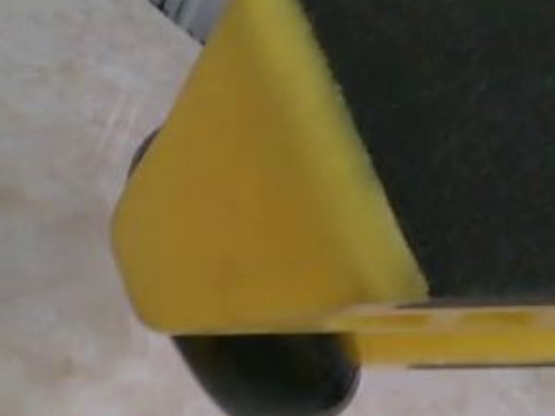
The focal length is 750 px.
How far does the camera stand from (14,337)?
1.179 ft

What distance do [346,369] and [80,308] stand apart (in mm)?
318

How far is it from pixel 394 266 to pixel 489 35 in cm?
2.1

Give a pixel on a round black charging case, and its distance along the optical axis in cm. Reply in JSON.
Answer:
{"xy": [263, 384], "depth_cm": 9.4}

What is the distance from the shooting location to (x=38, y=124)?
0.511 meters

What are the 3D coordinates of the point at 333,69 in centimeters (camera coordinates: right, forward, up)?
(0.5, 6.6, 1.2)

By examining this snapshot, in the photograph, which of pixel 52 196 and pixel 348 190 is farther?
pixel 52 196

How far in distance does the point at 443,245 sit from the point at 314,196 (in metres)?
0.012

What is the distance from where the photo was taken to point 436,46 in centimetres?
6.4

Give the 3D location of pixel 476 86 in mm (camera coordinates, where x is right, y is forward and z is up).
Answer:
(16, 62, 10)

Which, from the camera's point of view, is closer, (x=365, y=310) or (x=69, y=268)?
(x=365, y=310)

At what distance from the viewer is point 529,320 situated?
0.070 m

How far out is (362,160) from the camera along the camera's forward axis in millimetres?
64

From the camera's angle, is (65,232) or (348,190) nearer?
(348,190)

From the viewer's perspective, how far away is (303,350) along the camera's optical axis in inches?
3.70

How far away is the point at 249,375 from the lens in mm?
93

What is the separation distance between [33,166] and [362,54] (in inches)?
17.17

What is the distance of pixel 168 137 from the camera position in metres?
0.080
